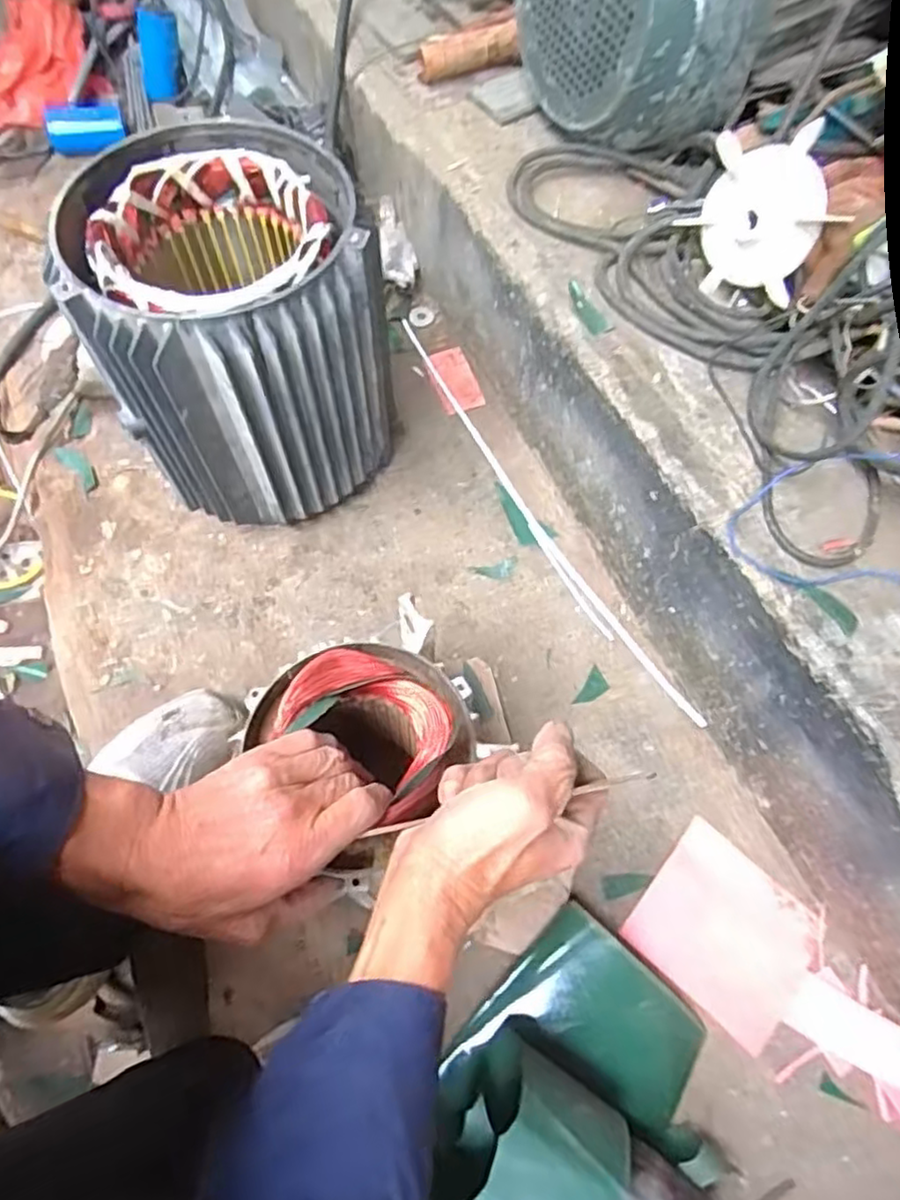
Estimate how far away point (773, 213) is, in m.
0.534
